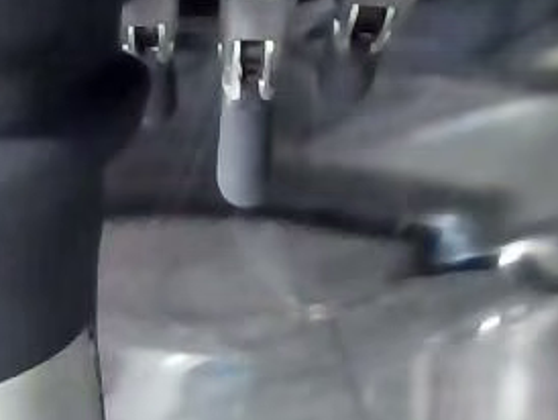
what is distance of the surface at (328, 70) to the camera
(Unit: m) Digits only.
0.156
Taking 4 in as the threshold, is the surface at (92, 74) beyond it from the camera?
No.
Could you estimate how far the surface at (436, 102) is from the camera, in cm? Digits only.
22.7
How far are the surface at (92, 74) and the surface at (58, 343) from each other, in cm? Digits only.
3.3
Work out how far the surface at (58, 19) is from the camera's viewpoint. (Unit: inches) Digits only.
2.3
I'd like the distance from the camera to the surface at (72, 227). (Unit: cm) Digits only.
7.2
